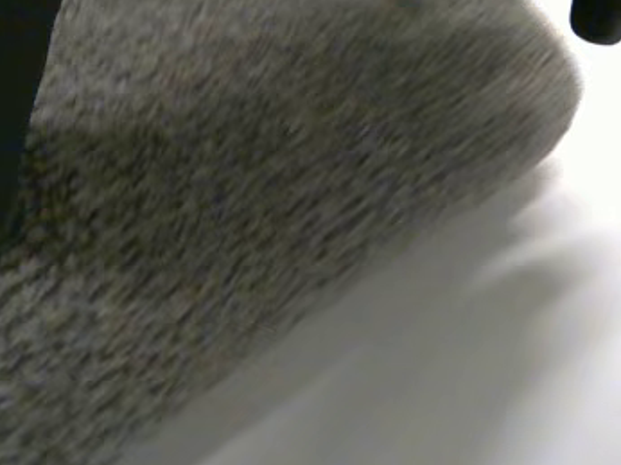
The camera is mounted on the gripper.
Please estimate how far point x=575, y=356 lies from point x=392, y=435. I need it in millimeters. ~88mm.
Give me the depth of point x=413, y=295. I need it in millimeters. ~279mm.
Work out how far point x=460, y=359 is from the camera's viewpoint. I need it in millimeters. ~263mm.
Find the depth of point x=338, y=358. I need it in millimeters. ~254mm.
Now find how far point x=611, y=315 is from point x=460, y=359. I need it in millimeters. ~78mm.
In three-dimensional space, how far apart are point x=413, y=295 and point x=338, y=358, in millimeters? ~44mm.
